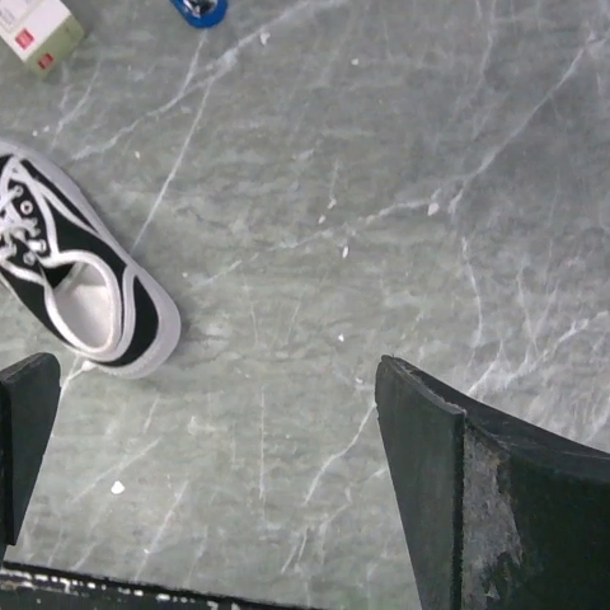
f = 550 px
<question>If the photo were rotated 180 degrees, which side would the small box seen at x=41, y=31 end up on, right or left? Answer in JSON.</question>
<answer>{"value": "right"}</answer>
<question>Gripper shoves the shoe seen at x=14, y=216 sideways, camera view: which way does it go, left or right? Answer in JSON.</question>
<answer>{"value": "left"}</answer>
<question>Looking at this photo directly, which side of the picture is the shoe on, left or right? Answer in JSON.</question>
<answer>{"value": "left"}</answer>
